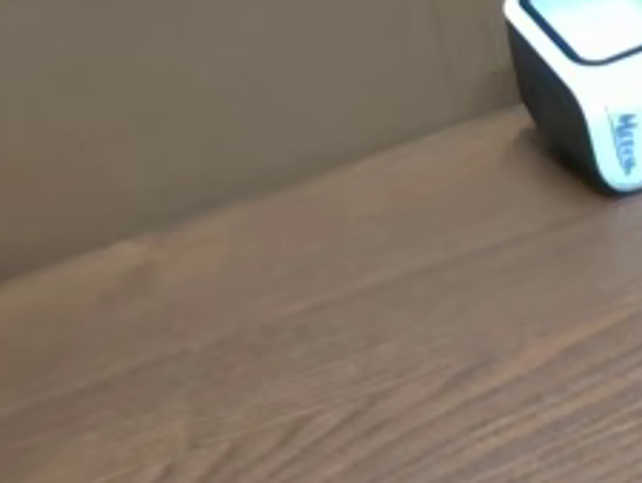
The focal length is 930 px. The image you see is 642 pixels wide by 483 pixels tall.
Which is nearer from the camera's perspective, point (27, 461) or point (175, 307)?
point (27, 461)

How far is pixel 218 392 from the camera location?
1.412ft

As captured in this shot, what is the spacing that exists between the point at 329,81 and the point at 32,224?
0.215m

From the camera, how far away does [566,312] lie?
409mm

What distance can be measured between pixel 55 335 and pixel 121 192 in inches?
4.72

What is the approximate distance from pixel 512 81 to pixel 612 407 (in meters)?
0.315

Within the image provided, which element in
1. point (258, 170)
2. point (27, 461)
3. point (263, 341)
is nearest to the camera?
point (27, 461)

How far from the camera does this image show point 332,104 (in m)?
0.604

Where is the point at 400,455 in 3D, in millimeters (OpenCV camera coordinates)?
(30, 83, 359)

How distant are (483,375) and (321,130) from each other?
26.6 cm

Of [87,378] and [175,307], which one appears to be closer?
[87,378]

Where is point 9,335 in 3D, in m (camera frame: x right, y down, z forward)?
(-0.186, 0.056, 0.540)

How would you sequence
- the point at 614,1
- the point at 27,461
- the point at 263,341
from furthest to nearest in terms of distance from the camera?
the point at 614,1 → the point at 263,341 → the point at 27,461

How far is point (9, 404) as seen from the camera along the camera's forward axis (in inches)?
18.59

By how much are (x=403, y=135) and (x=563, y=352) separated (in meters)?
0.265

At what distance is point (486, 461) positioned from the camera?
344mm

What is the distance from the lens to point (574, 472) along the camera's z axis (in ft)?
1.075

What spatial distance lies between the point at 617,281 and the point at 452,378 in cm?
9.1

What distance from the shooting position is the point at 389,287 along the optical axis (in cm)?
46.9

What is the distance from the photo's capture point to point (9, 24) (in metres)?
0.549

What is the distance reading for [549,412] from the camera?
1.173 feet

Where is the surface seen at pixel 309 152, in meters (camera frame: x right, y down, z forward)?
(-0.009, -0.057, 0.616)

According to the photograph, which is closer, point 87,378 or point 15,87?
point 87,378
